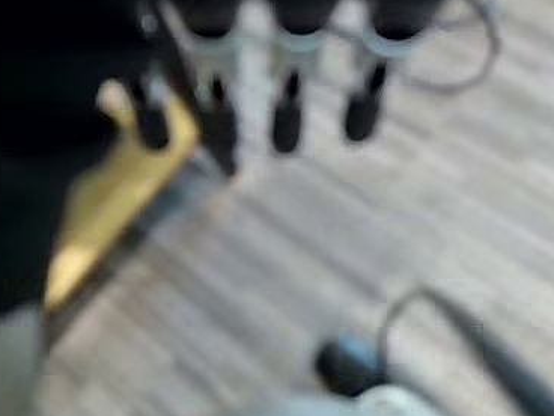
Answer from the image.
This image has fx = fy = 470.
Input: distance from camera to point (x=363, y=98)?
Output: approx. 146 mm
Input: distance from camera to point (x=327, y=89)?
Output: approx. 723 mm
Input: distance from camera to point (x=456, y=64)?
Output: approx. 716 mm
